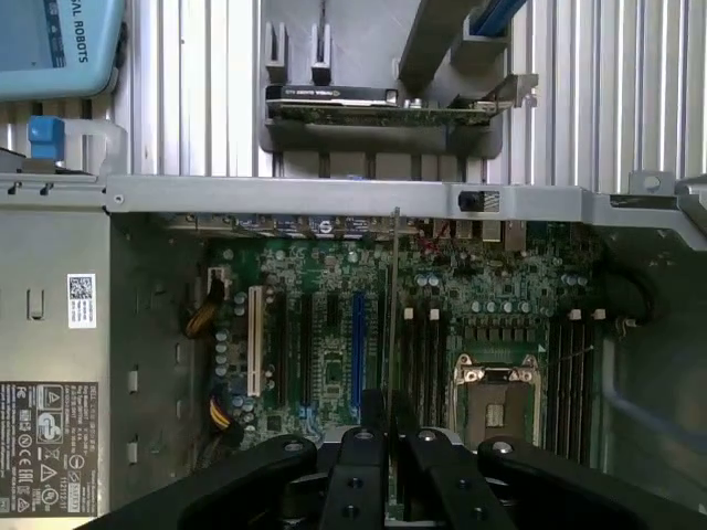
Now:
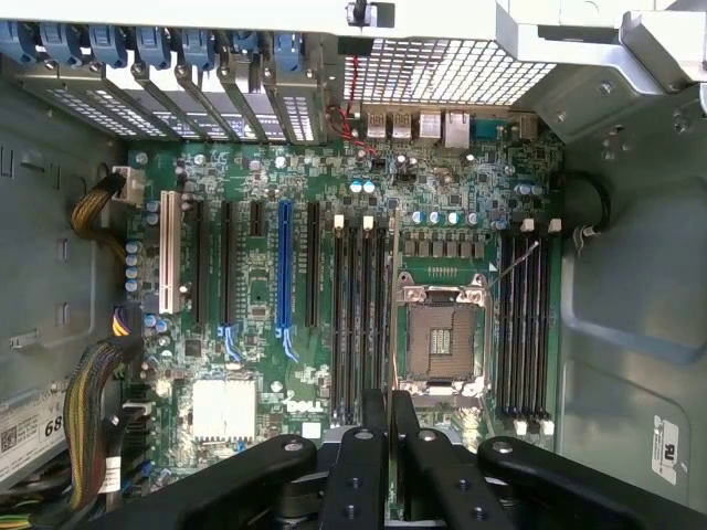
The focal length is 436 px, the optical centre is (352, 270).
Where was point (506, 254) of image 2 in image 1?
[554, 337]
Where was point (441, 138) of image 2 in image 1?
[501, 242]
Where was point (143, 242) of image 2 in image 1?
[229, 329]
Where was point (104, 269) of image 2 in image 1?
[199, 359]
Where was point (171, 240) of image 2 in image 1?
[258, 331]
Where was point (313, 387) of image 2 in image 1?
hidden
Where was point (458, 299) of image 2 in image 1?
[511, 378]
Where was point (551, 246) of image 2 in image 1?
[594, 329]
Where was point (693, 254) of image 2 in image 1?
out of view
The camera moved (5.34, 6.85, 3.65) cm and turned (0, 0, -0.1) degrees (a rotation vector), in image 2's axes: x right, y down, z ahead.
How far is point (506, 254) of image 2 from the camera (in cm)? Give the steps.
Match in image 1: (554, 337)
Lens distortion: small
With the camera's turn undone = (554, 337) rotated by (0, 0, 0.1) degrees = (554, 337)
Disparity in y = 337 - 254 = 83 px
Pixels from centre = 337 - 270 = 67 px
Depth = (focal length * move down - pixels from centre * move ahead) / disparity = (436 * 6.85 - 67 * 3.65) / 83 = (2986.6 - 244.55) / 83 = 2742.05 / 83 = 33.0 cm
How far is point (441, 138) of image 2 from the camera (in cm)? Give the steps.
Match in image 1: (501, 242)
Lens distortion: small
With the camera's turn undone = (501, 242) rotated by (0, 0, 0.1) degrees = (501, 242)
Disparity in y = 242 - 138 = 104 px
Pixels from centre = 242 - 270 = -28 px
Depth = (focal length * move down - pixels from centre * move ahead) / disparity = (436 * 6.85 - (-28) * 3.65) / 104 = (2986.6 - (-102.2)) / 104 = 3088.8 / 104 = 29.7 cm
